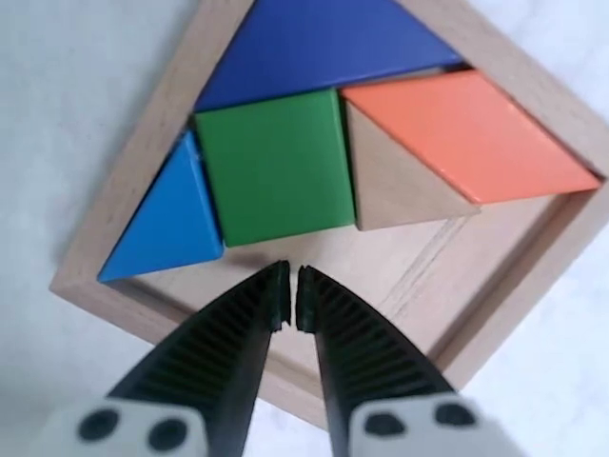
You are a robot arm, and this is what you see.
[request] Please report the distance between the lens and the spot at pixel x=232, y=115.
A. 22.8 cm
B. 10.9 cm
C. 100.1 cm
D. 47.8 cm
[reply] B
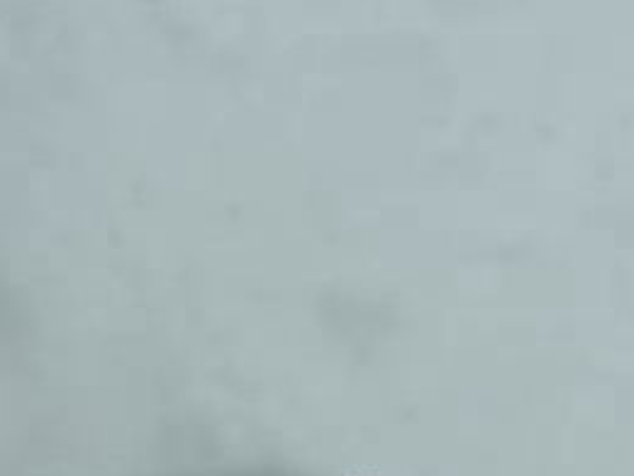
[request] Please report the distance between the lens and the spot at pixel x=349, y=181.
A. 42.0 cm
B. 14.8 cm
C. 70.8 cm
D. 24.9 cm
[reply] B
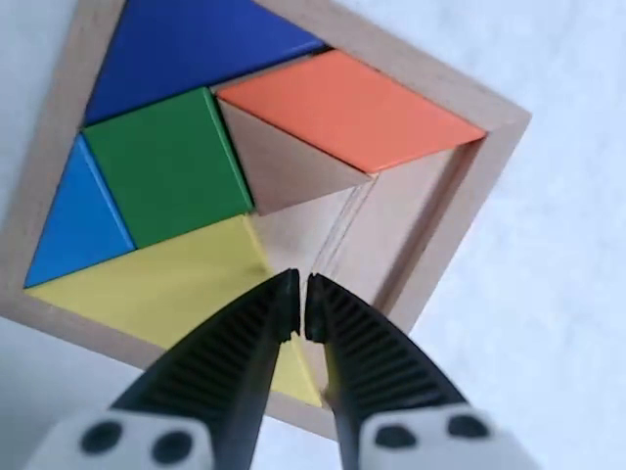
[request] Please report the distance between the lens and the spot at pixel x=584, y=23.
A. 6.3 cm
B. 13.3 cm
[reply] B
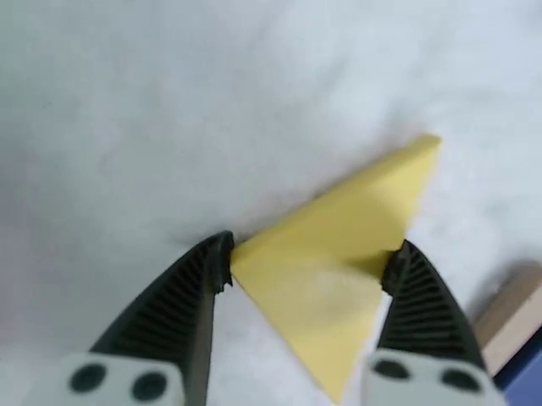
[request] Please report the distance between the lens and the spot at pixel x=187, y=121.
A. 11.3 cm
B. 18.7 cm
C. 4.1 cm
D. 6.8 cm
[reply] A
